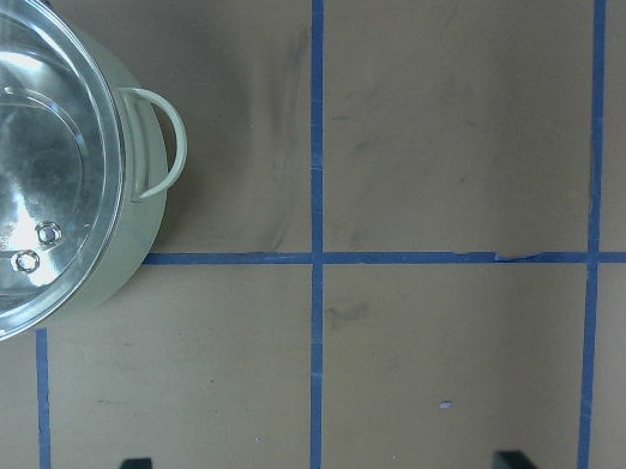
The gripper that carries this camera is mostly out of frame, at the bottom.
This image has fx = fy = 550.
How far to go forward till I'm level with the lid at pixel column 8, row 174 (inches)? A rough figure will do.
10 inches.
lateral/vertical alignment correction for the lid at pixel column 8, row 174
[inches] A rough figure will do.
8 inches to the left, then 4 inches up.
